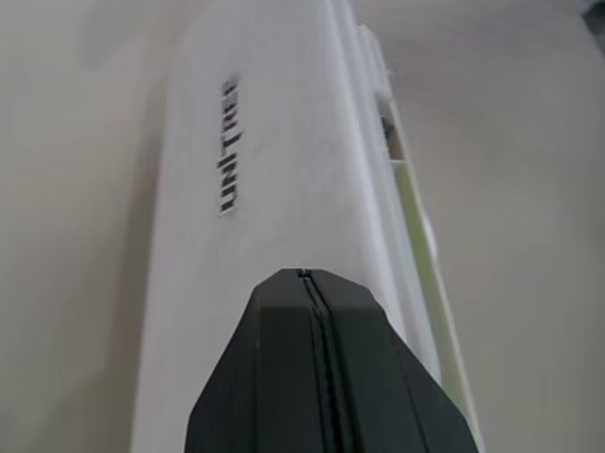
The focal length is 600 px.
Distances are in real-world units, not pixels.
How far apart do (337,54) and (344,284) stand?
0.083 metres

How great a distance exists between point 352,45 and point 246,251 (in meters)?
0.061

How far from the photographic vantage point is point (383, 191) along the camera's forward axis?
0.124m

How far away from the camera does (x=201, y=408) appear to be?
0.066m

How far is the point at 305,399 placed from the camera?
6.4 cm

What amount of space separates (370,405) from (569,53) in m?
0.329

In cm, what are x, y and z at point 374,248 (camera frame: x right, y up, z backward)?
(1.3, -0.4, -11.3)

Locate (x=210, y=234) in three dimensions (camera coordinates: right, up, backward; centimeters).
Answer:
(-2.4, -0.2, -15.3)

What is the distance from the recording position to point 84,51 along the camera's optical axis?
1.000ft

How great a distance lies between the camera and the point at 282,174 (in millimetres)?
143

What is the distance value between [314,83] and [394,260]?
59mm

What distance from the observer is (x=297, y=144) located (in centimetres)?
14.4

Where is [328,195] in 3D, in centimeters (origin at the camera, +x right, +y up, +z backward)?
(0.5, 0.6, -12.8)

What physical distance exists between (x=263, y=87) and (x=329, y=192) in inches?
2.09

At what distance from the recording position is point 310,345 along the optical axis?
0.232ft

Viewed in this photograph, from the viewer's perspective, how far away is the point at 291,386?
0.065m

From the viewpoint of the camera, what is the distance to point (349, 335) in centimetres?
7.1

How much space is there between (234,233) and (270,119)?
0.033m
